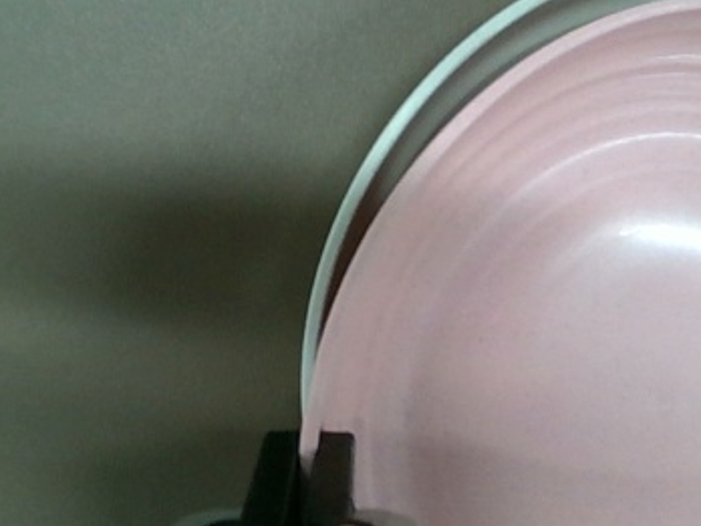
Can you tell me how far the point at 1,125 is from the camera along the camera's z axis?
173 millimetres

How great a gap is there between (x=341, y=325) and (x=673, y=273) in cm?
7.8

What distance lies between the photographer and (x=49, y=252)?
18.2 cm

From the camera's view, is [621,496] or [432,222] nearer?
[432,222]

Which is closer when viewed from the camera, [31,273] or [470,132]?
[470,132]

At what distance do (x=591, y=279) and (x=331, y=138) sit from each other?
68 mm

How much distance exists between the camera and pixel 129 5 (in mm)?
171

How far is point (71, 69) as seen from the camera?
0.565 feet

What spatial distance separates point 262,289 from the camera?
19.2cm

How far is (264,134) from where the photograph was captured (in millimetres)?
183

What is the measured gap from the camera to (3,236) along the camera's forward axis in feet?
0.587

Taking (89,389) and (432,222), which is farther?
(89,389)

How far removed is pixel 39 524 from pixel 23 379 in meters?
0.038

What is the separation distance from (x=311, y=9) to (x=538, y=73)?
0.059 metres

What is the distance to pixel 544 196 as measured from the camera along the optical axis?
0.165 metres

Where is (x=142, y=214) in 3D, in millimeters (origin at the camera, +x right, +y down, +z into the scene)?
(-49, -12, 183)

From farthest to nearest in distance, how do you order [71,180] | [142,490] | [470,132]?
[142,490] > [71,180] > [470,132]

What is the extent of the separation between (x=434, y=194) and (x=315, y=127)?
0.042 metres

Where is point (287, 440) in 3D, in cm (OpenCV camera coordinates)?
(-1.3, 3.5, 16.2)

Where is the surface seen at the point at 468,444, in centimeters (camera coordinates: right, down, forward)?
(2.6, 3.9, 17.6)

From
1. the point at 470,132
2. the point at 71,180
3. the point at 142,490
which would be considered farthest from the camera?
the point at 142,490

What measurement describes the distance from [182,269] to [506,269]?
0.250ft

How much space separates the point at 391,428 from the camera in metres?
0.168
